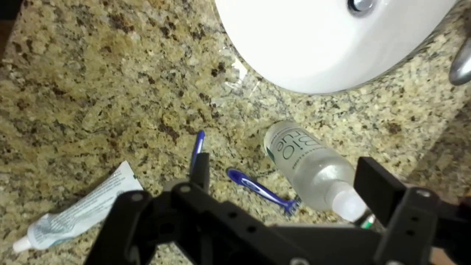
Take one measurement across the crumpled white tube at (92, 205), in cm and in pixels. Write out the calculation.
Actual size ≈ 16.9 cm
Endpoints: (26, 250), (134, 177)
Size in pixels = √((134 − 26)² + (250 − 177)²) = 130 px
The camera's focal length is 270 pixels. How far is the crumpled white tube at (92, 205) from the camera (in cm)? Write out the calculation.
Depth = focal length × actual size ÷ size in pixels = 270 × 16.9 ÷ 130 = 35.1 cm
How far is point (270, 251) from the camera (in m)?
0.07
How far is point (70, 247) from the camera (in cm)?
37.1
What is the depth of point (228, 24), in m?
0.32
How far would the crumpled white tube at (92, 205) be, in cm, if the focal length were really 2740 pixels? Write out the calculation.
Depth = focal length × actual size ÷ size in pixels = 2740 × 16.9 ÷ 130 = 356.2 cm
